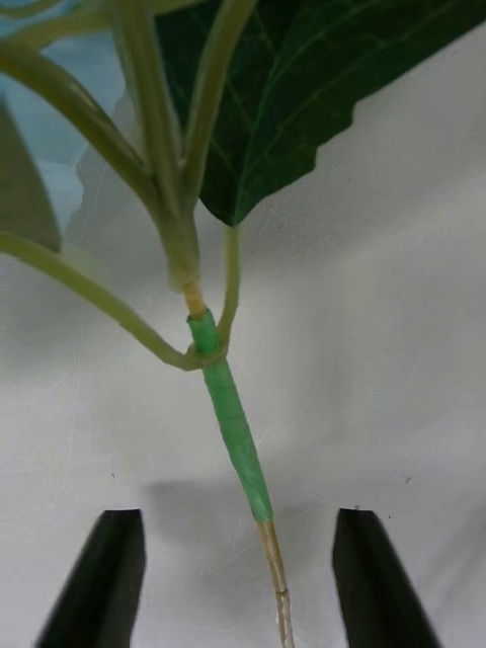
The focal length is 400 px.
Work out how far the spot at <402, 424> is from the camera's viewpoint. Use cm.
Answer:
Its depth is about 11 cm.
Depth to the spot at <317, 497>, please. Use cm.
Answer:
The depth is 12 cm.
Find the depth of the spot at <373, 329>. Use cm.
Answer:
Looks like 10 cm.
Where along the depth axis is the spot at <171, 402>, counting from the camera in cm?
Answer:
Estimated at 11 cm.
